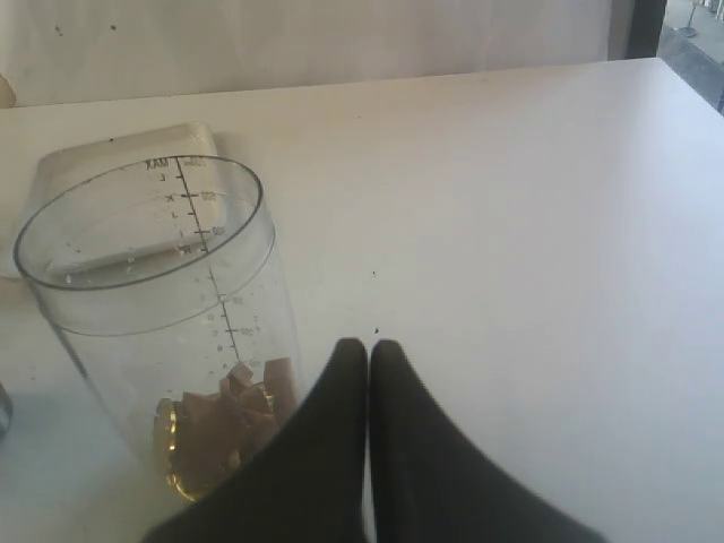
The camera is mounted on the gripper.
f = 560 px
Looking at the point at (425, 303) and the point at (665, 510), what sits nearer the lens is the point at (665, 510).
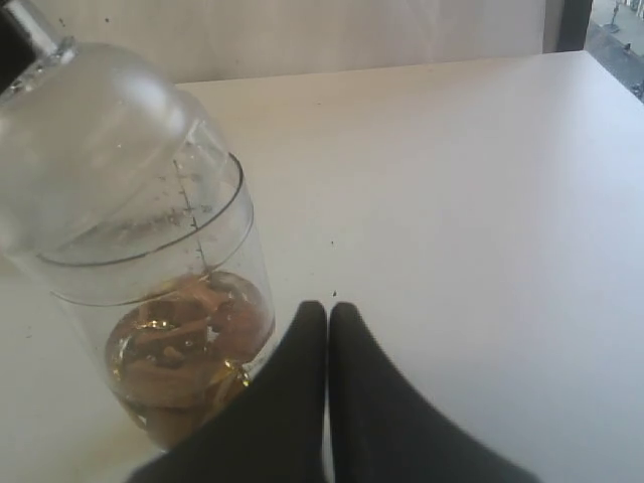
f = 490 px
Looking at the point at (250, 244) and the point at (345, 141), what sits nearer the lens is the point at (250, 244).
